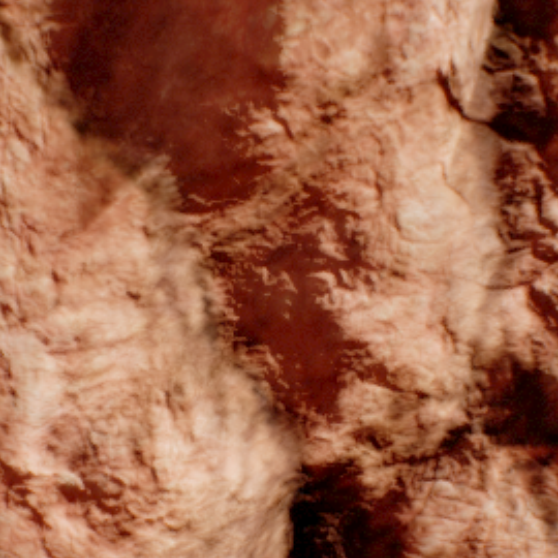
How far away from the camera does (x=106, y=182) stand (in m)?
1.59

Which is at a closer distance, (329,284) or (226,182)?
(226,182)

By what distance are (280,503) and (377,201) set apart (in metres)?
0.90

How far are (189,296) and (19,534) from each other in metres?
0.77

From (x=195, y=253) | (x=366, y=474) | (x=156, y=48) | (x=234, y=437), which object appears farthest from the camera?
(x=366, y=474)

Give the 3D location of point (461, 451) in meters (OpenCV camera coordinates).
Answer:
(0.54, 0.52, 1.98)

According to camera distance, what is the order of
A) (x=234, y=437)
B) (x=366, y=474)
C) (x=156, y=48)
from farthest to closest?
1. (x=366, y=474)
2. (x=234, y=437)
3. (x=156, y=48)

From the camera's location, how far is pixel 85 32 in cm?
160

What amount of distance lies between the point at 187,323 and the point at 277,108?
0.58m

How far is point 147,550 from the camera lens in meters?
1.71

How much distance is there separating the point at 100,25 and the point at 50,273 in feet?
1.96

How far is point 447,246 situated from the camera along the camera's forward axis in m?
1.78

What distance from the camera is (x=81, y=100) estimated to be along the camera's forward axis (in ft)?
5.26

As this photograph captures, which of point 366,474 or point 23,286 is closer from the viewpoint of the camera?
point 23,286

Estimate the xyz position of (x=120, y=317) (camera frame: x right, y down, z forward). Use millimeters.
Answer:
(-408, 103, 1660)

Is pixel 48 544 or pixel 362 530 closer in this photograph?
pixel 48 544

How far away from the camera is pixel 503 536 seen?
2050mm

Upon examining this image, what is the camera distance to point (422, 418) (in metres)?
1.91

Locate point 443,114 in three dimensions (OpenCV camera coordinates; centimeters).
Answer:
(38, -38, 164)

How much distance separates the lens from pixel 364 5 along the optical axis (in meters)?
1.49

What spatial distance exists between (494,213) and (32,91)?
1.20 metres

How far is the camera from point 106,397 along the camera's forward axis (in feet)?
5.50

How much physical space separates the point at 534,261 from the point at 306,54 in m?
0.84
